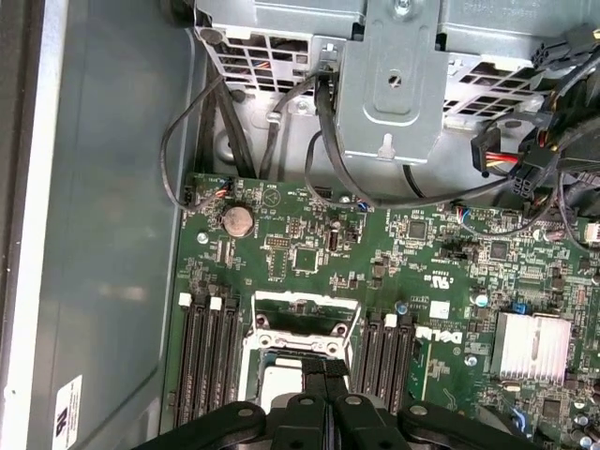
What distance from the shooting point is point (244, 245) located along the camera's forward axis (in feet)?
0.844

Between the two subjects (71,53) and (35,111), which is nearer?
(35,111)

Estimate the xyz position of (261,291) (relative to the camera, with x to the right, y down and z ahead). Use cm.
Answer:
(-2.7, 4.2, 25.8)

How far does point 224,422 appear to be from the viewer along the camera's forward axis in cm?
9.6

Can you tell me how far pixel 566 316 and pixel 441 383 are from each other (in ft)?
0.327

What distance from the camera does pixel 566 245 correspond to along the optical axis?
255 mm

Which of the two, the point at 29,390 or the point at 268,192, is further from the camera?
the point at 268,192

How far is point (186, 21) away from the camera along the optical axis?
0.205 meters

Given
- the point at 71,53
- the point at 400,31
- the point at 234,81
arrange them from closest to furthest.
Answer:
the point at 71,53
the point at 400,31
the point at 234,81

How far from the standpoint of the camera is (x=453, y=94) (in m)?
0.224

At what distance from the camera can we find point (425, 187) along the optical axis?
0.882 feet

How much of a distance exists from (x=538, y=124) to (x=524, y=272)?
0.409 ft

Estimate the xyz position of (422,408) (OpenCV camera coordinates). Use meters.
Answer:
(0.035, 0.051, 0.105)

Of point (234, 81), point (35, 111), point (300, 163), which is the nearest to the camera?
point (35, 111)

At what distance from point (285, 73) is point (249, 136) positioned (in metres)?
0.062

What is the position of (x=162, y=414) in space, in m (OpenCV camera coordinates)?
(-0.097, 0.131, 0.260)

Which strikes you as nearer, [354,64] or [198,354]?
[354,64]

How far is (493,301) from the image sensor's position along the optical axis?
0.257 metres

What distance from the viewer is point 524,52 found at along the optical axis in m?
0.173

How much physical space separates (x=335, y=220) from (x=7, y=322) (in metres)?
0.182

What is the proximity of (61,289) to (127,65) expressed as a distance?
10.3 centimetres

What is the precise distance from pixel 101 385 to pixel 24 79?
0.138 meters

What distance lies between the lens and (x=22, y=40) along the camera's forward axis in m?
0.106
